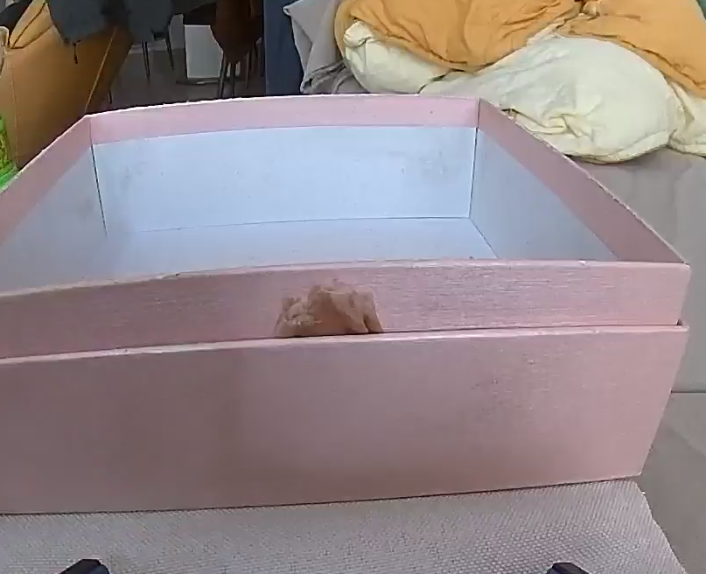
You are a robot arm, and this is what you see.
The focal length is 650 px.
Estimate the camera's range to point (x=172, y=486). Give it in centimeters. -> I'd estimate 16.0 cm.
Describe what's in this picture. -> An open, empty pink box with a pale lining and a torn patch on its front sits on a light fabric surface, with yellow and orange bedding behind it and two dark gripper tips at the bottom edge.
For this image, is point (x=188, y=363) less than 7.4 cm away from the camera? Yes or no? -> No
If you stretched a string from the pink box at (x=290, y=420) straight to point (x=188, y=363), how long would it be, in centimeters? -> Roughly 2.9 cm in a straight line.
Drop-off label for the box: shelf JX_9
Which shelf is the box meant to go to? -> The box goes to shelf JX_9.
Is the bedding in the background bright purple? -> No, it's orange and pale yellow.
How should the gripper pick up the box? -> Grip a side wall gently away from the torn patch, so the cardboard doesn't crush or rip further.
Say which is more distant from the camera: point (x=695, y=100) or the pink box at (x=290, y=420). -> Point (x=695, y=100), by depth.
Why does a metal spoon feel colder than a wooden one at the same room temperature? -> Metal conducts heat away from your hand faster than wood does.
